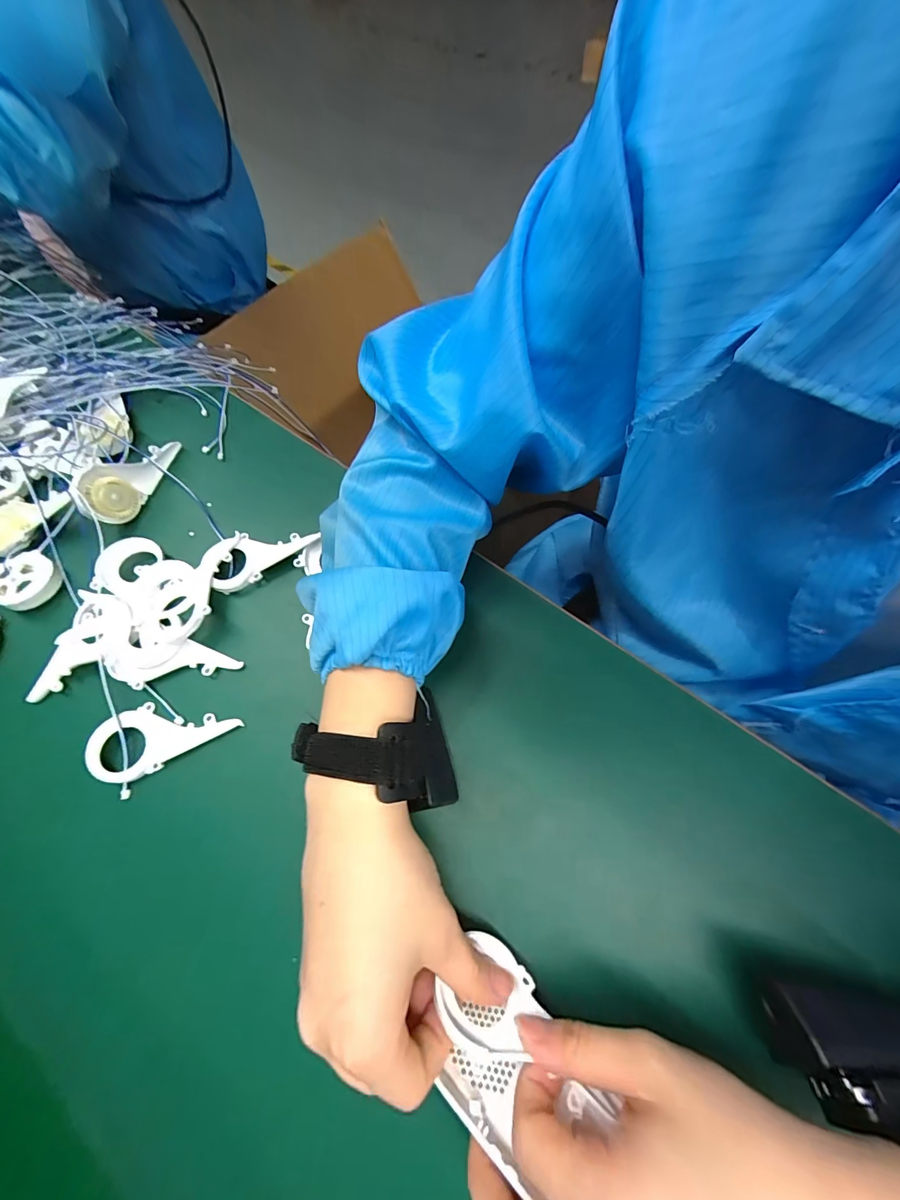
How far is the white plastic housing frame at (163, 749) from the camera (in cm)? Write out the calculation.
Edge pixels: (108, 784), (239, 719)
True span: about 9.8 cm
Span in pixels = sqrt((239 - 108)^2 + (784 - 719)^2) = 146 px
Focal length: about 420 px
Depth = focal length * true span / span in pixels = 420 * 9.8 / 146 = 28.2 cm
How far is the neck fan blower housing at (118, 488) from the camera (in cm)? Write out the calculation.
Edge pixels: (71, 484), (180, 451)
True span: about 9.4 cm
Span in pixels = sqrt((180 - 71)^2 + (484 - 451)^2) = 114 px
Depth = focal length * true span / span in pixels = 420 * 9.4 / 114 = 34.6 cm
